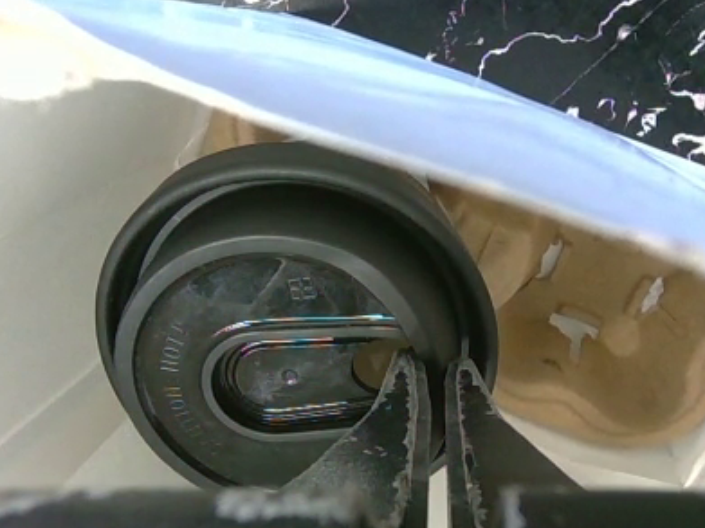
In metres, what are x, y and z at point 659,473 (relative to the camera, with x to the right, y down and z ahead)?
(0.121, 0.083, 0.263)

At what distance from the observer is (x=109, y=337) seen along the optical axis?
0.168 m

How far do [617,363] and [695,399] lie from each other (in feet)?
0.127

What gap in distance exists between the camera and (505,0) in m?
0.266

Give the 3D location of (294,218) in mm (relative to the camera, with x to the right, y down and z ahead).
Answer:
(-12, -9, 152)

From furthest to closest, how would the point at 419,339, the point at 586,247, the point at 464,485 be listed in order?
the point at 586,247, the point at 419,339, the point at 464,485

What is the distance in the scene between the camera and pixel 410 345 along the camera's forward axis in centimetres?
15.2

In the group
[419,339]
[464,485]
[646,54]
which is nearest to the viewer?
[464,485]

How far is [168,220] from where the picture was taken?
0.163 meters

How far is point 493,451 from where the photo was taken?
90 millimetres

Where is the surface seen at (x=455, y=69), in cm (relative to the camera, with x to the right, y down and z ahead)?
(4.1, -7.7, 27.9)

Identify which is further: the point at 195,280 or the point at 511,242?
the point at 511,242

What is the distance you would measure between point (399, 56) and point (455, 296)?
0.151 m

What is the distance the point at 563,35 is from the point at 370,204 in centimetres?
15.0

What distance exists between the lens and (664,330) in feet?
0.905

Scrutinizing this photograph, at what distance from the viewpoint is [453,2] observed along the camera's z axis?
0.890ft

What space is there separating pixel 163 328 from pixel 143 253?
1.8 cm

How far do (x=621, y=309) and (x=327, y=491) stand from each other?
0.244m

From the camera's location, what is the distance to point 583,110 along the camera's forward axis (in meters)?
0.271

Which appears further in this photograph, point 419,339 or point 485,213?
point 485,213

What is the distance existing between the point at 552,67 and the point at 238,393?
0.590 ft

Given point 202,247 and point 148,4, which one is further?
point 148,4

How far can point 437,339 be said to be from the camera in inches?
5.88
